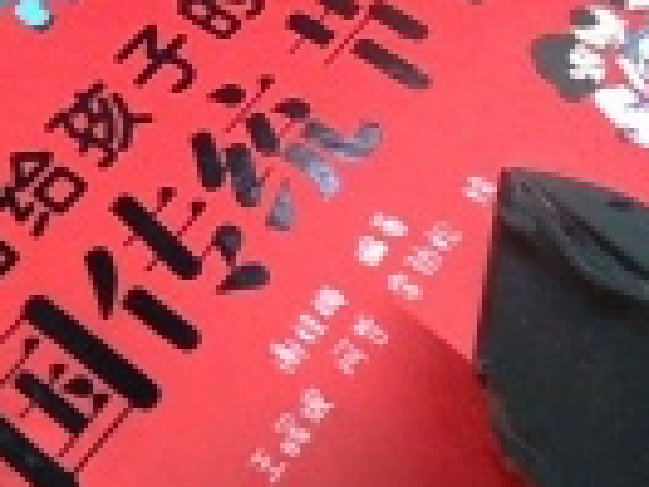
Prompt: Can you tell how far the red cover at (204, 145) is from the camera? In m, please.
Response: 0.119 meters.

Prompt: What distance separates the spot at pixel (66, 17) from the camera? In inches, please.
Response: 4.9 inches.

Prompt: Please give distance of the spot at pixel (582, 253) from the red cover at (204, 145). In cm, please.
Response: 4.9 centimeters.

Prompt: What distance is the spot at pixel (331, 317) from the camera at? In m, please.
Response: 0.113 meters.

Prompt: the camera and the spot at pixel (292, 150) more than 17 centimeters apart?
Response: No.

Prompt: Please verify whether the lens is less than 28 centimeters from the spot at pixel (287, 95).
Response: Yes.

